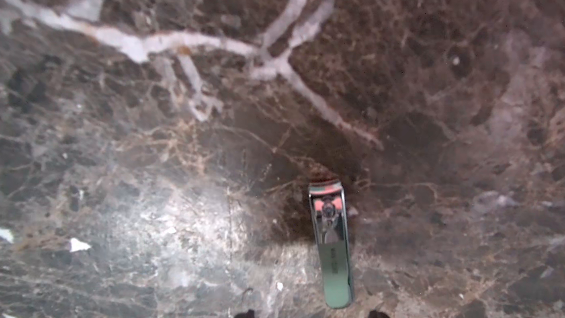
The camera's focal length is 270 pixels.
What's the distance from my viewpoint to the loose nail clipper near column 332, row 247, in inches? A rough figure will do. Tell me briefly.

The loose nail clipper near column 332, row 247 lies at roughly 4 in from the camera.

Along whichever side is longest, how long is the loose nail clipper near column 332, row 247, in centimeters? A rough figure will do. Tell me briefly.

The longest visible dimension of the loose nail clipper near column 332, row 247 is 6 cm.

